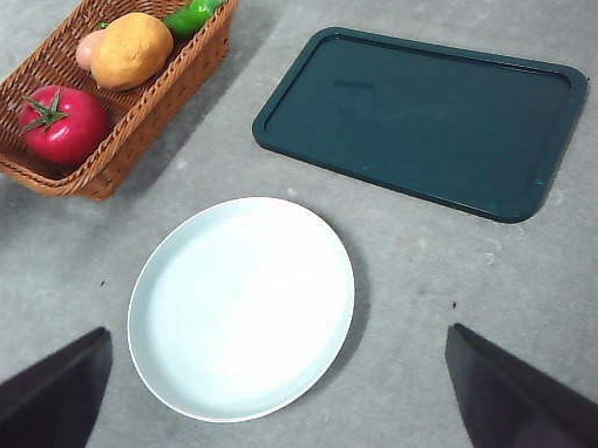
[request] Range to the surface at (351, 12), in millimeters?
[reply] About 578 mm.
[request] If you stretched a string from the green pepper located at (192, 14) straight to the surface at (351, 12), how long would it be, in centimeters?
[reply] About 17.1 cm.
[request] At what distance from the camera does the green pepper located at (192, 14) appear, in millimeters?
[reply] About 541 mm.
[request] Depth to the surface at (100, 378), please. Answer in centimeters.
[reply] About 11.4 cm.
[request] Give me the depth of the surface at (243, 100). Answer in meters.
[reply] About 0.548 m.
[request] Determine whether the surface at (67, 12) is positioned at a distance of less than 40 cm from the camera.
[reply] No.
